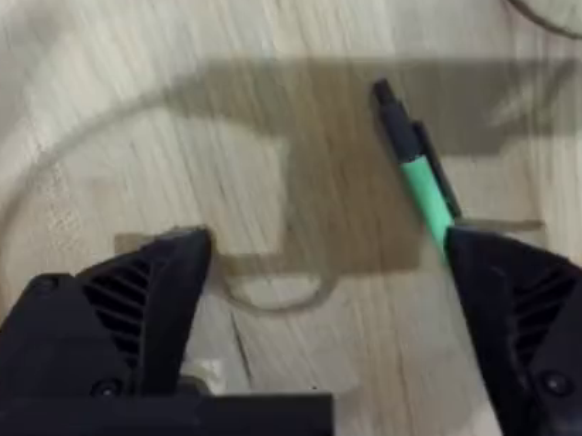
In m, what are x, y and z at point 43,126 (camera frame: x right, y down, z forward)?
(-0.094, -0.035, 0.203)

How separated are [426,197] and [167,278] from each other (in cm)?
10.2

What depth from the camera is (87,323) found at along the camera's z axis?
0.153 m

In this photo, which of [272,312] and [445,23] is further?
[272,312]

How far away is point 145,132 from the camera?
20.3cm

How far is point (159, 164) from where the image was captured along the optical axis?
206 millimetres

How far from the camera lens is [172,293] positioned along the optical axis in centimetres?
18.3

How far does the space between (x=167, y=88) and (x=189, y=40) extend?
0.78 inches

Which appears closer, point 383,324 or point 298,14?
point 298,14

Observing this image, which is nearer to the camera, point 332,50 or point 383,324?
point 332,50

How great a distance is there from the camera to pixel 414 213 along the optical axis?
211mm

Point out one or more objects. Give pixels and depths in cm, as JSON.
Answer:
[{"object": "green pen", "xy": [422, 183], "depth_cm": 20.0}]

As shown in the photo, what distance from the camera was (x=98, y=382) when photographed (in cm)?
13.0

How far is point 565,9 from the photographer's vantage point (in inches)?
7.25

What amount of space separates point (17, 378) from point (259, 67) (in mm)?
129

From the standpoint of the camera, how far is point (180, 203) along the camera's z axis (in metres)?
0.210

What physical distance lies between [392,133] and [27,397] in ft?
0.472

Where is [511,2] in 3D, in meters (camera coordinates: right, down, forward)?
(0.084, -0.083, 0.191)
